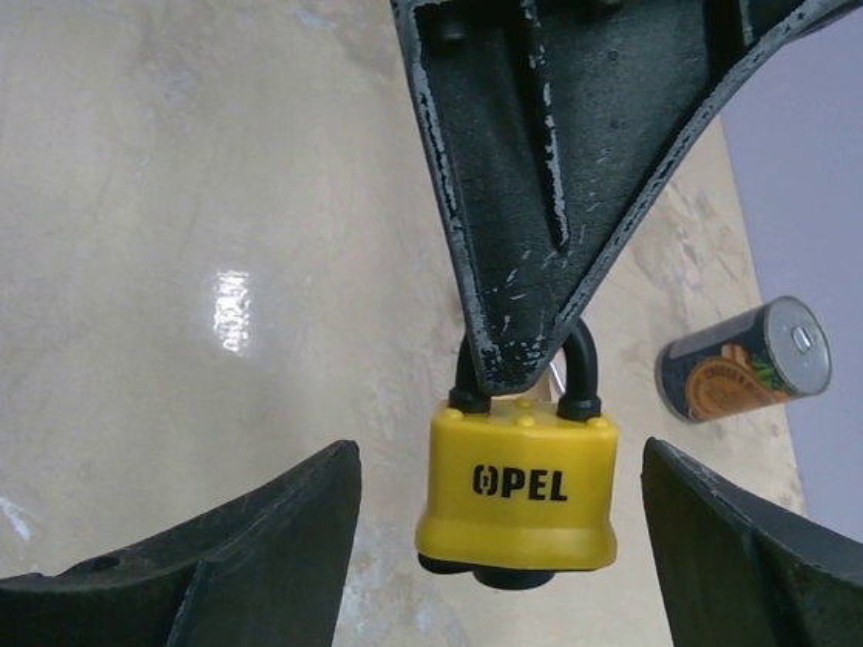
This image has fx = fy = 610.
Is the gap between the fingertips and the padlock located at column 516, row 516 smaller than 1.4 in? Yes.
